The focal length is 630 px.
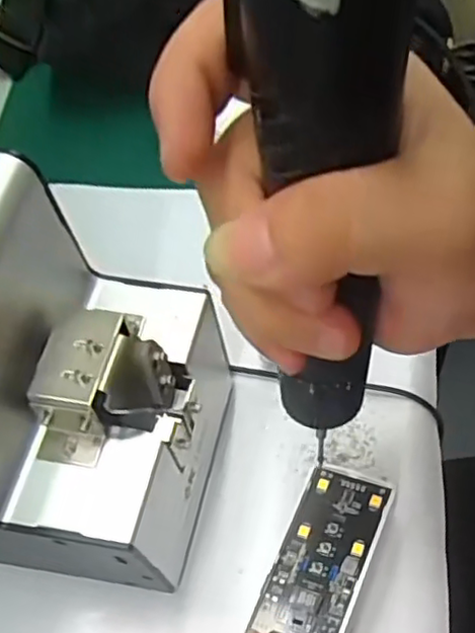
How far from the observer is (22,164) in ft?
0.900

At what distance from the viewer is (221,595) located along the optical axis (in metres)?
0.299

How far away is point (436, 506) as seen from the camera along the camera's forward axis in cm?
30.8

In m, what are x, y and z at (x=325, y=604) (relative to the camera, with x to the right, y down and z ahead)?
(0.039, 0.129, 0.260)

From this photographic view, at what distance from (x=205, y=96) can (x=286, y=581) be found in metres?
0.199

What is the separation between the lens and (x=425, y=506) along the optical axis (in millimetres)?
308

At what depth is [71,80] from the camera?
0.524 metres

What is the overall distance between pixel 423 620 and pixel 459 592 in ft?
0.368

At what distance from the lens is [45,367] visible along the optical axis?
0.876 feet

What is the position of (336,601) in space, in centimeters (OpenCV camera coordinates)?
(4.4, 12.8, 26.0)

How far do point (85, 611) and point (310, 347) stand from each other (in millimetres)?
199

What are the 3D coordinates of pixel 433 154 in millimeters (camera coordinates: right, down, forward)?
(51, -38, 171)

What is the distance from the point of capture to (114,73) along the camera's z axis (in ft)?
1.726

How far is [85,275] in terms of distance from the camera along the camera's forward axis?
322 millimetres

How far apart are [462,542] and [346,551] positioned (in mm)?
157

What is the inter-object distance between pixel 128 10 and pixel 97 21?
22 mm

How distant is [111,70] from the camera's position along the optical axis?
0.525 metres

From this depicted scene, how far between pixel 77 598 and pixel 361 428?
0.171 m
